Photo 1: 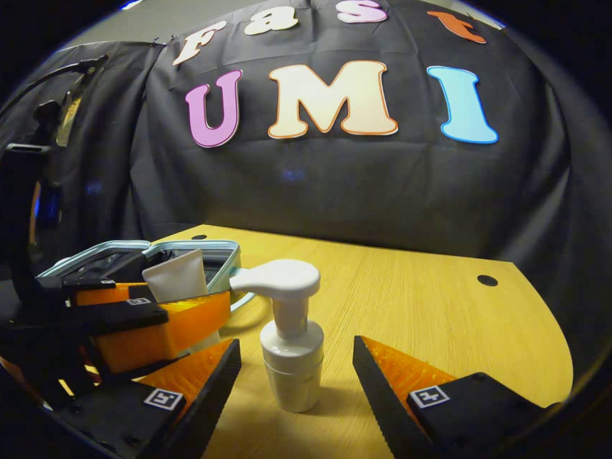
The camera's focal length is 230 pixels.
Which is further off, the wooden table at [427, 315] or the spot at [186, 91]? the spot at [186, 91]
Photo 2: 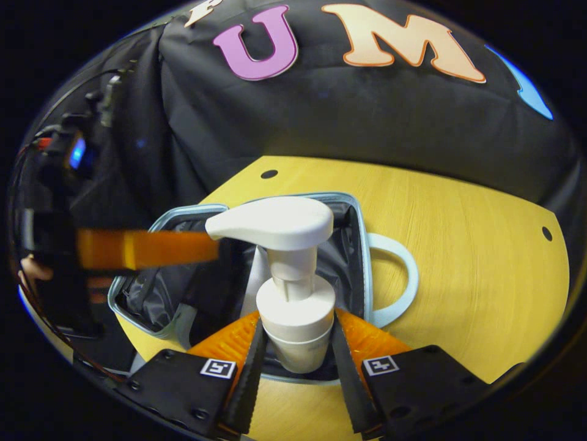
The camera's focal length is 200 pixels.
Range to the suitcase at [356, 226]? 11.5 inches
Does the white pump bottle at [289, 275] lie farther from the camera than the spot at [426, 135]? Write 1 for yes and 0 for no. 0
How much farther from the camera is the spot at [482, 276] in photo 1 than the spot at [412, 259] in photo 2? 7.2 inches
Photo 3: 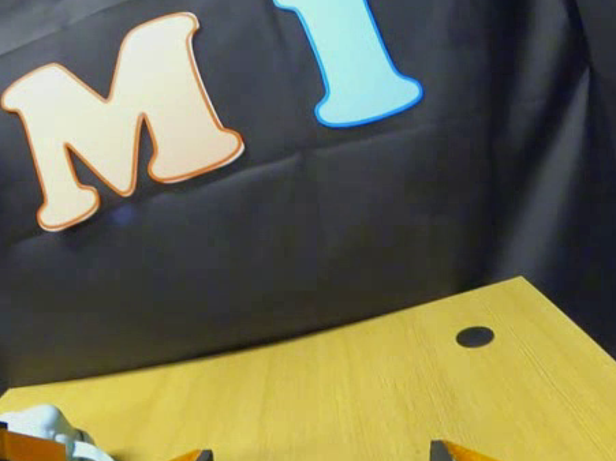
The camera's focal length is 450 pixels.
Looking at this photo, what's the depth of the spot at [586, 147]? 26.5 inches
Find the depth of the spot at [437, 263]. 28.3 inches
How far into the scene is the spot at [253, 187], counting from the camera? 26.1 inches
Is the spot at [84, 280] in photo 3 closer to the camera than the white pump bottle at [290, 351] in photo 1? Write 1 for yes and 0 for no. 0
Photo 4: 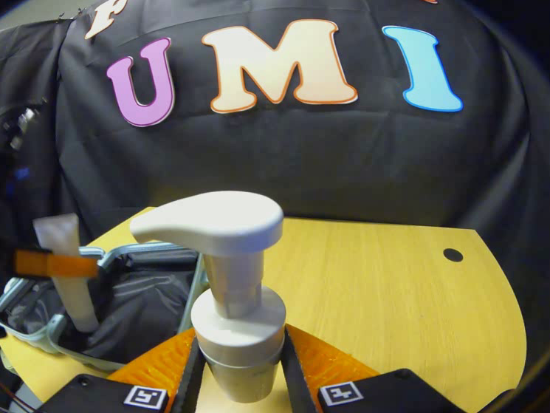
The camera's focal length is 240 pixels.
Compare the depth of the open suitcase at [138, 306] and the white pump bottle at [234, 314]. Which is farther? the open suitcase
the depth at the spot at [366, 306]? 13.7 inches
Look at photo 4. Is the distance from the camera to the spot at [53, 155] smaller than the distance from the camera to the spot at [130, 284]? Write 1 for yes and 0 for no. 0
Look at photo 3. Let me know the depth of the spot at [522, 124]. 25.9 inches
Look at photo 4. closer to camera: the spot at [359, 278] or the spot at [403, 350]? the spot at [403, 350]
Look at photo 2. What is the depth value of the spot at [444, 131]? 13.2 inches
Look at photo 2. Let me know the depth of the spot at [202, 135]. 27.1 inches
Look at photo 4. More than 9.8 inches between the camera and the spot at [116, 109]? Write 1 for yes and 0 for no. 1
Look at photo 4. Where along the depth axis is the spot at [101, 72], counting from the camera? 20.4 inches
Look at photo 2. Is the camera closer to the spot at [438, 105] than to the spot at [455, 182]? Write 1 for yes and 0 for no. 1
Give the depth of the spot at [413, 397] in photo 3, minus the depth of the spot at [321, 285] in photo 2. 15.5 inches
